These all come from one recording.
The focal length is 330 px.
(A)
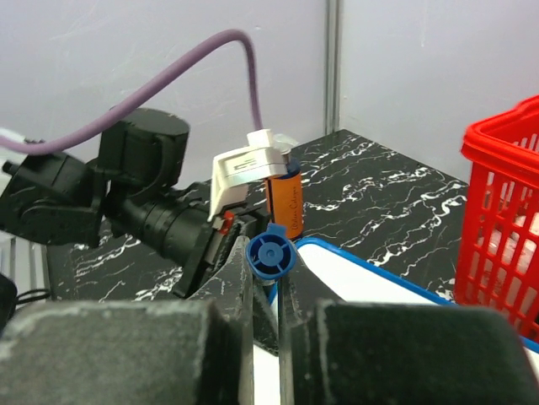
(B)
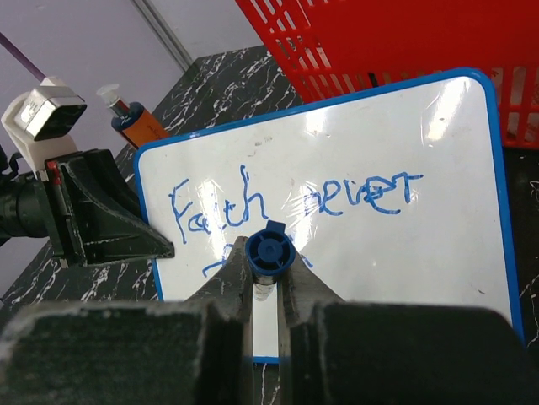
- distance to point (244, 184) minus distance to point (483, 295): 5.6 centimetres
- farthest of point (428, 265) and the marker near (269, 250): point (428, 265)
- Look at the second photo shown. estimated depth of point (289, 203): 26.8 centimetres
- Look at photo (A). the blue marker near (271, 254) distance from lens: 9.6 centimetres
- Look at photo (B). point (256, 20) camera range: 33.4 centimetres
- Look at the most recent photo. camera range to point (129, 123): 47.7 centimetres
